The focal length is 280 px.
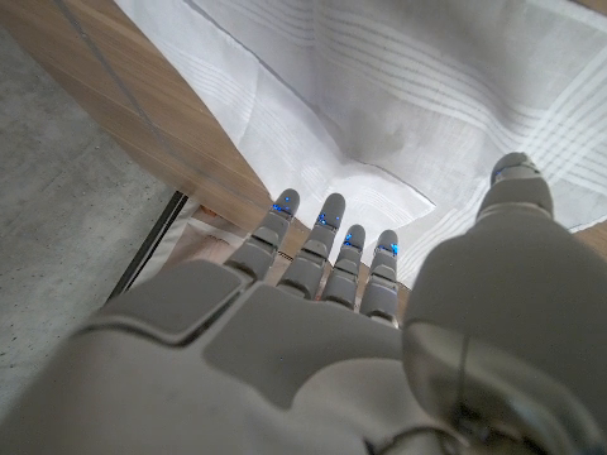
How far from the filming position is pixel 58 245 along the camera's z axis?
0.647 meters

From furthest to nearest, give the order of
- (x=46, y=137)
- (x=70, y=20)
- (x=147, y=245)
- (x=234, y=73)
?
(x=147, y=245) > (x=46, y=137) > (x=70, y=20) > (x=234, y=73)

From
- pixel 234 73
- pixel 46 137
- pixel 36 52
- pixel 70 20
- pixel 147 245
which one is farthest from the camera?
pixel 147 245

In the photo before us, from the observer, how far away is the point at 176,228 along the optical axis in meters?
0.763

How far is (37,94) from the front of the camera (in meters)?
0.511

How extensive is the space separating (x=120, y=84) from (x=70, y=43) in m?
0.057

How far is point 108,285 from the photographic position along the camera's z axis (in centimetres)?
80.6

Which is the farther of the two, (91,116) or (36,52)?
(91,116)

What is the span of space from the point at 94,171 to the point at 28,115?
0.139 metres

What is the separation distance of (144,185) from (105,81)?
1.284 ft

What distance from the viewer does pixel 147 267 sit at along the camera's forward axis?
0.739m

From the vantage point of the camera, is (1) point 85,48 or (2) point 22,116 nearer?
(1) point 85,48

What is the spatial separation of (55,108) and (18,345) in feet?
1.594

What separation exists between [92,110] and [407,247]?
0.574m

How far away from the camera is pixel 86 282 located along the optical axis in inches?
29.39

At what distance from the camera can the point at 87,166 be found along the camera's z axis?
0.627 metres

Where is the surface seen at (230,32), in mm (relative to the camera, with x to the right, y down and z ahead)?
(-50, -128, 210)

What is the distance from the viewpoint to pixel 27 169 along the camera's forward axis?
547 millimetres

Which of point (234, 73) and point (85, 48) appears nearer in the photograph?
point (234, 73)

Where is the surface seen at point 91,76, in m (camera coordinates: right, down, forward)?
(-0.275, -0.184, 0.415)

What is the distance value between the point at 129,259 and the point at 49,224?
0.229m

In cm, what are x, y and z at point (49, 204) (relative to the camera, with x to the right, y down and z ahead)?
(-47.2, -4.0, 59.8)

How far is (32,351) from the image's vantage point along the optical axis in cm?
71.7
